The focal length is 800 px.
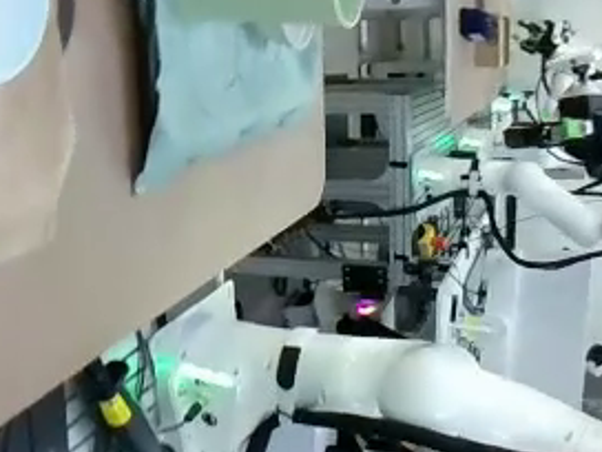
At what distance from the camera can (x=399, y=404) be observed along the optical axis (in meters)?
0.915

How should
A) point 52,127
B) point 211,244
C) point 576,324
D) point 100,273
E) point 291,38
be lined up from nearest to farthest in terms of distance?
point 52,127 → point 100,273 → point 211,244 → point 291,38 → point 576,324

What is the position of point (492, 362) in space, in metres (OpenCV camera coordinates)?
(0.613, 0.431, 2.491)

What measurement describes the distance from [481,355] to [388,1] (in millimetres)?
1154

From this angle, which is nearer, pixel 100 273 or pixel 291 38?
pixel 100 273

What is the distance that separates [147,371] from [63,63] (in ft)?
1.678

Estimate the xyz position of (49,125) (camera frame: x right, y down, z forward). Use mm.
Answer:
(-173, -71, 533)

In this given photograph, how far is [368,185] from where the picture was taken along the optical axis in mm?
2447

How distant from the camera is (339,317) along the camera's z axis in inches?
124.43

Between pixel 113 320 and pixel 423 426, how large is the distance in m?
0.409

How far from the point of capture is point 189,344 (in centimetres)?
105.4

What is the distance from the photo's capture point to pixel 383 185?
7.943 ft

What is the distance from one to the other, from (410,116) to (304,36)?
1.441 metres

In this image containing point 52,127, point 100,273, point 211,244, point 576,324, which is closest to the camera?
point 52,127

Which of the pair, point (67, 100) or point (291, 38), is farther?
point (291, 38)

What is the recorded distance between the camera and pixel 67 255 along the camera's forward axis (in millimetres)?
600

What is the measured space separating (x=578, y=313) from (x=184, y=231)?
1813mm

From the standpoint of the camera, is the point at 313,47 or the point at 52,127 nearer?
the point at 52,127

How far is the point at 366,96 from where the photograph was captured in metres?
2.508

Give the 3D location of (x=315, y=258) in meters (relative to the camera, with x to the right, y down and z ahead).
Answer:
(0.049, 0.108, 2.726)

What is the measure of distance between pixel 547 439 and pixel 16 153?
67.3cm

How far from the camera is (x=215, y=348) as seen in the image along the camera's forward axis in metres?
1.041

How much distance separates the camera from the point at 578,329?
2298mm
